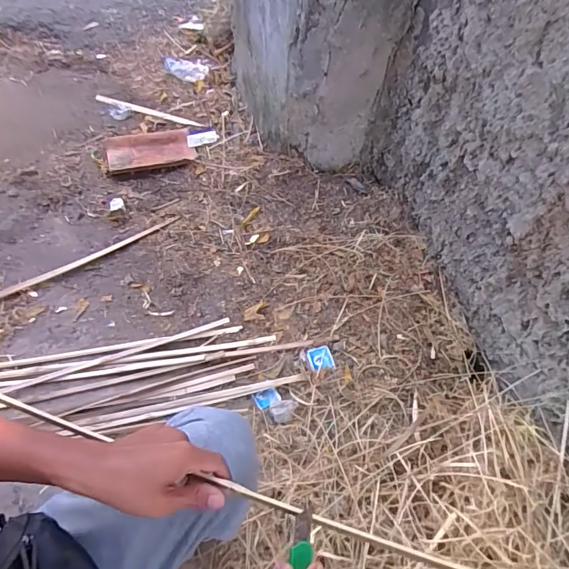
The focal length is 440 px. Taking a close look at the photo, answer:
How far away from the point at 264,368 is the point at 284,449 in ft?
0.692

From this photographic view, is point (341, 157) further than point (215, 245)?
Yes

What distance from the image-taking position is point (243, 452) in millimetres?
526

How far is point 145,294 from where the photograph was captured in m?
1.217

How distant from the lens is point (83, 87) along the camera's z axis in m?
1.763

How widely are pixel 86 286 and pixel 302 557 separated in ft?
3.324

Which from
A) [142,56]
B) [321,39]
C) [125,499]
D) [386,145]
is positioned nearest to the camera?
[125,499]

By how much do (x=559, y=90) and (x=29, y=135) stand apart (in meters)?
1.621

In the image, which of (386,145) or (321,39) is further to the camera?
(386,145)

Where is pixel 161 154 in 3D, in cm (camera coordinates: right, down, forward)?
(-42.0, -44.2, 151.4)

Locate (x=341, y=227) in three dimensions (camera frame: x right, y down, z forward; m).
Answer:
(0.169, -0.169, 1.323)

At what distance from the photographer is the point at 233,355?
3.695ft

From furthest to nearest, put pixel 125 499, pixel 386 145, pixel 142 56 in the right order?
pixel 142 56, pixel 386 145, pixel 125 499

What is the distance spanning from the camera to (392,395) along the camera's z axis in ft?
3.476

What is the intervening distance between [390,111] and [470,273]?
537mm

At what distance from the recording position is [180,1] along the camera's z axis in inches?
83.98

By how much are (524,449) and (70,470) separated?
0.921m

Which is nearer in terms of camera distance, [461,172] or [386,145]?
[461,172]

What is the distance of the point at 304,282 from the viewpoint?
1243 mm

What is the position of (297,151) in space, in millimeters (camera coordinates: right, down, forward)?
(42, -429, 1431)

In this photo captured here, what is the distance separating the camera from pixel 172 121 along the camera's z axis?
1.657 m

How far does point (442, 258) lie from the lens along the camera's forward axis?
1.237m

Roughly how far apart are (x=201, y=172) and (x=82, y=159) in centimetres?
41.5
